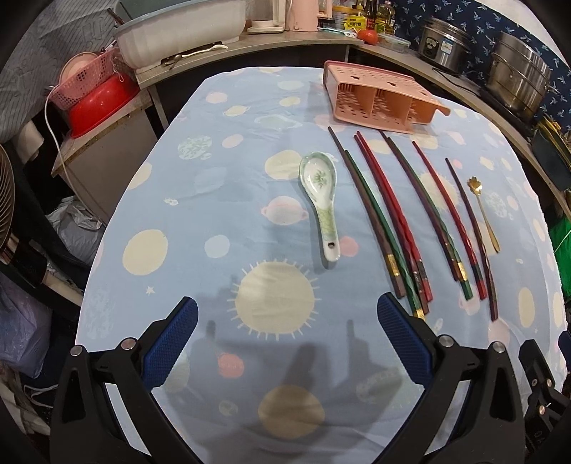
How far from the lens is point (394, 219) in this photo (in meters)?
0.197

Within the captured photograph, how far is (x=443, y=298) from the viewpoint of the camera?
0.510 ft

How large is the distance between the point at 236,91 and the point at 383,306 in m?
0.402

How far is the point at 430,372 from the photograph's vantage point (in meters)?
0.054

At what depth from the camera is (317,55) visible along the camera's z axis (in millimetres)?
583

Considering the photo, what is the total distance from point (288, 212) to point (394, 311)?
5.33 inches

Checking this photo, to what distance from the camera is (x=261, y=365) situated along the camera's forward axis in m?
0.137

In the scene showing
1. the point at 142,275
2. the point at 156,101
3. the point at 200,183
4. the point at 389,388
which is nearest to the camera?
the point at 389,388

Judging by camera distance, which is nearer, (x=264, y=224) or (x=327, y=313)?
(x=327, y=313)

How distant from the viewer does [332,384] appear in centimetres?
12.8

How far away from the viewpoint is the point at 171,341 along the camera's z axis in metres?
0.077

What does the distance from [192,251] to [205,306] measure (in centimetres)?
5.2

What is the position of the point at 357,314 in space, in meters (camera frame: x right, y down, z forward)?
(0.056, 0.063, 0.155)

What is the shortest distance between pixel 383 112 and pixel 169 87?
495mm

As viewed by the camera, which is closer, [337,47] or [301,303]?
[301,303]

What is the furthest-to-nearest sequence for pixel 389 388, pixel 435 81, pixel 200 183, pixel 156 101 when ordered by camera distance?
pixel 435 81 → pixel 156 101 → pixel 200 183 → pixel 389 388

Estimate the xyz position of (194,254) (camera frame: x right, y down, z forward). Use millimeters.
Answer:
(-79, 19, 181)

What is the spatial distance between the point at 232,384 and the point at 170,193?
0.197 meters

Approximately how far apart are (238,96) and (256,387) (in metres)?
0.405

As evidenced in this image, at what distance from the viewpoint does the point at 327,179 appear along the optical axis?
0.210 meters

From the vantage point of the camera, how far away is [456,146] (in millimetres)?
271

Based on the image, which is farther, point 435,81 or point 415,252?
point 435,81

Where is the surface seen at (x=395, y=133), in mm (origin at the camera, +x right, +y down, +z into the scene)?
(167, -151, 278)
